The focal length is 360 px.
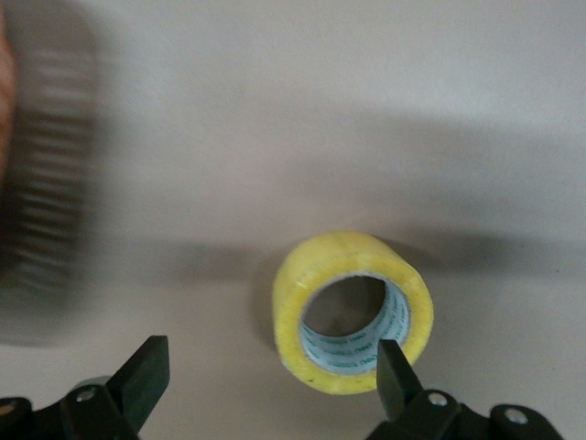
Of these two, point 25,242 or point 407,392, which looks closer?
point 407,392

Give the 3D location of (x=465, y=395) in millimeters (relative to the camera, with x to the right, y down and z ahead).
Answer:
(158, 159, 327)

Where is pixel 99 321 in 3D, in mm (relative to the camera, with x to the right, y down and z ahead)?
(-150, 74, 269)

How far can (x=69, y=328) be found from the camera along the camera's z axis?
267mm

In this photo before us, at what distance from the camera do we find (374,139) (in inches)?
10.17

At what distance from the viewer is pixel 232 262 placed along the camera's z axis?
271 millimetres

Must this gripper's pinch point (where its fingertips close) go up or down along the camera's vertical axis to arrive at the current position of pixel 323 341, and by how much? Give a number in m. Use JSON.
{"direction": "down", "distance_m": 0.031}

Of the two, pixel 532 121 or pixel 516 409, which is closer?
pixel 516 409

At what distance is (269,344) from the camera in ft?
0.959

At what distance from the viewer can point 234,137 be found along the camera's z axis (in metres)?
0.247

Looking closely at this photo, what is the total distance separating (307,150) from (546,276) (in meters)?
0.235

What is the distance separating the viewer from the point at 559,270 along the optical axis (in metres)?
0.304

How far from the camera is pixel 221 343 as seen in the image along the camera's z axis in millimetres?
287

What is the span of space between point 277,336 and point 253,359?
0.075 meters

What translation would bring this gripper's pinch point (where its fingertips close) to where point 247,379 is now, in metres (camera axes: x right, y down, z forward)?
(-0.030, 0.069, 0.134)

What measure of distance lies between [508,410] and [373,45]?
0.741 feet

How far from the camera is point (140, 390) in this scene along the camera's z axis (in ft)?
0.407

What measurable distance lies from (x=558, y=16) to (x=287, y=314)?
281 millimetres

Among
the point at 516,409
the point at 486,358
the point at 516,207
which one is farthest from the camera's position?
the point at 486,358

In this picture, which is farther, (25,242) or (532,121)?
(532,121)

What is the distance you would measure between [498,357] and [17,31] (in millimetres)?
435

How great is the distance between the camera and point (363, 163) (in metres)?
0.262

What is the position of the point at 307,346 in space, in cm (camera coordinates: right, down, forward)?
(0.8, 8.5, 24.6)

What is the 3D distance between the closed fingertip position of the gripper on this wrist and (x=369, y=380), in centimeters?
11.6

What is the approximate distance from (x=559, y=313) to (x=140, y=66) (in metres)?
0.393

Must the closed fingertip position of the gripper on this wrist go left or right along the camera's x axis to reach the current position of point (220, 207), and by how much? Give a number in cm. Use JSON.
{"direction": "left", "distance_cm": 4.5}

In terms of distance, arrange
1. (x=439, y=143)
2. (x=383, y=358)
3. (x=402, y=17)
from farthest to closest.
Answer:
1. (x=439, y=143)
2. (x=402, y=17)
3. (x=383, y=358)
